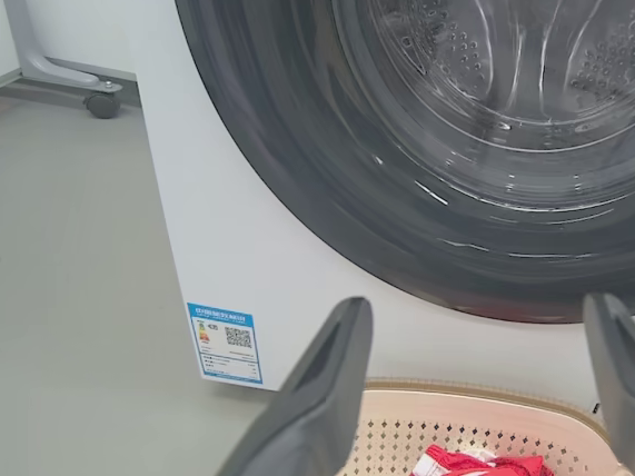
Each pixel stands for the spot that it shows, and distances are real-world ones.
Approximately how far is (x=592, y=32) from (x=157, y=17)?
1.048 feet

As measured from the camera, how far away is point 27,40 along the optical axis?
1133 millimetres

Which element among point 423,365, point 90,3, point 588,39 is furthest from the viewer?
point 90,3

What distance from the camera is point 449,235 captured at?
1.424 feet

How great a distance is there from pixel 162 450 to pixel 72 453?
0.07 m

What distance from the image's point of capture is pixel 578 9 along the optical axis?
36.9cm

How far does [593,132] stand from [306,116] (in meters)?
0.23

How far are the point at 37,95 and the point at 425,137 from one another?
0.87 metres

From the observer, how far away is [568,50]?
385 millimetres

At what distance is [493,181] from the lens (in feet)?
1.42

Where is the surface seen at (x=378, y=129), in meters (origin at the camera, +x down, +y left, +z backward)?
(-0.087, -0.049, -0.441)

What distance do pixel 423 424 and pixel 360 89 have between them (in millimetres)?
295

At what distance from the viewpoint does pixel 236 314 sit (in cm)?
56.4

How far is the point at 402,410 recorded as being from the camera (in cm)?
48.3

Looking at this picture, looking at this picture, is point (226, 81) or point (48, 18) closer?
point (226, 81)

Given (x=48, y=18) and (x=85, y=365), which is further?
(x=48, y=18)

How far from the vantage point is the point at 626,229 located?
370mm

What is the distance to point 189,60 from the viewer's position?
0.45 meters

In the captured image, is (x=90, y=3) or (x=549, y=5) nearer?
(x=549, y=5)

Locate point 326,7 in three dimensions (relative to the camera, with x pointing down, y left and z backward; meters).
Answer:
(-0.167, -0.008, -0.409)

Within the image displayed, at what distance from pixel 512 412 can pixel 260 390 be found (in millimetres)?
273

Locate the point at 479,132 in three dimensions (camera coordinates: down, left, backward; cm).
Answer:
(-8.6, -13.0, -42.7)

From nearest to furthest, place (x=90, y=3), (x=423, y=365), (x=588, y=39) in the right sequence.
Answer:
(x=588, y=39), (x=423, y=365), (x=90, y=3)
